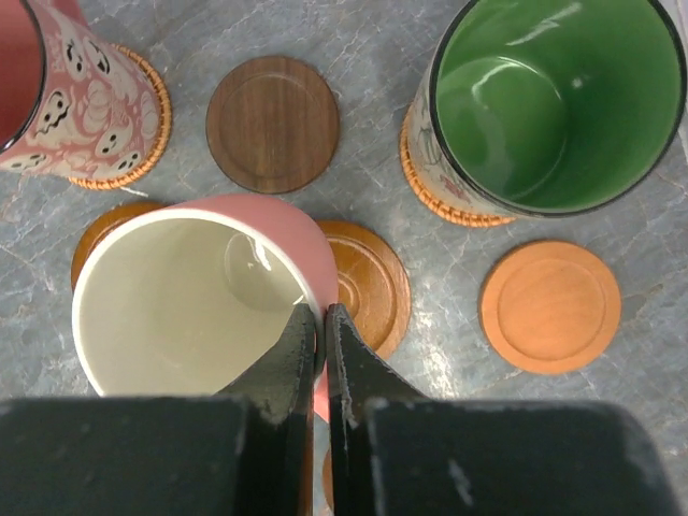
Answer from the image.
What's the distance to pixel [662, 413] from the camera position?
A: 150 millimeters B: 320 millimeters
B: 320 millimeters
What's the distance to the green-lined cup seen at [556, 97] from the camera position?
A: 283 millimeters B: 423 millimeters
A: 283 millimeters
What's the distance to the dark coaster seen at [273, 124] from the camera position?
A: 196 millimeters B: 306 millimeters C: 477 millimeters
B: 306 millimeters
